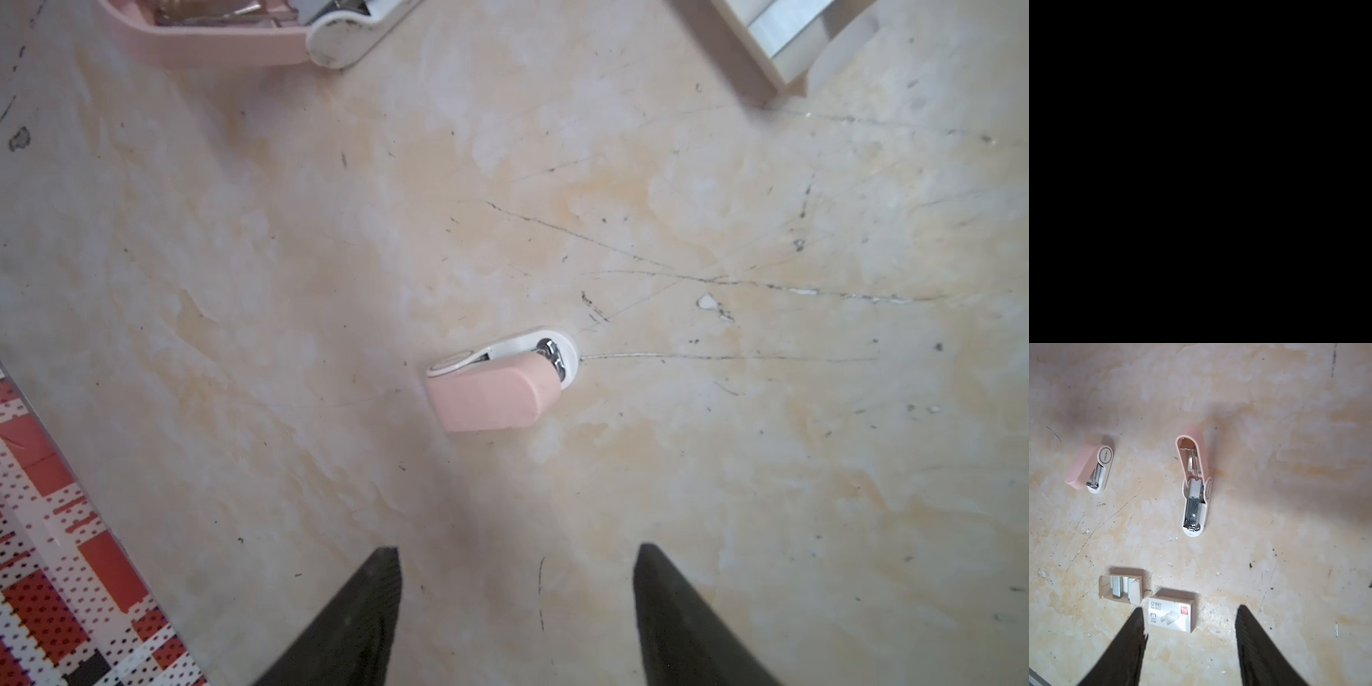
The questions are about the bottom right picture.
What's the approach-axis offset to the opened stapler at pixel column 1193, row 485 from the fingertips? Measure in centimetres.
I'd say 14 cm.

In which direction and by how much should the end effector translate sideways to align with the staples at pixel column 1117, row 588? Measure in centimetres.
9 cm left, roughly.

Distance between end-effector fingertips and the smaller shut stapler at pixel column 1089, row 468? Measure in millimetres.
Distance is 225 mm.

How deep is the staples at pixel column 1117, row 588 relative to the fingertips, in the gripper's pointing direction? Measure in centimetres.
The staples at pixel column 1117, row 588: 13 cm.

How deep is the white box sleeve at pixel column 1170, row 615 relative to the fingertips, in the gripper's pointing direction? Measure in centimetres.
About 9 cm, forward only.

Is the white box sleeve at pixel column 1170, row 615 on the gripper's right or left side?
Left.

